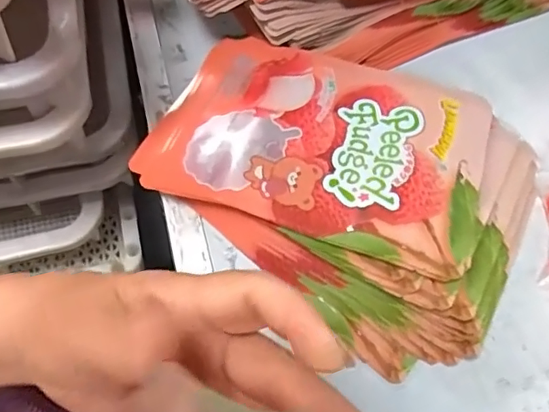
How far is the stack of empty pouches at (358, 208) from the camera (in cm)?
40.4
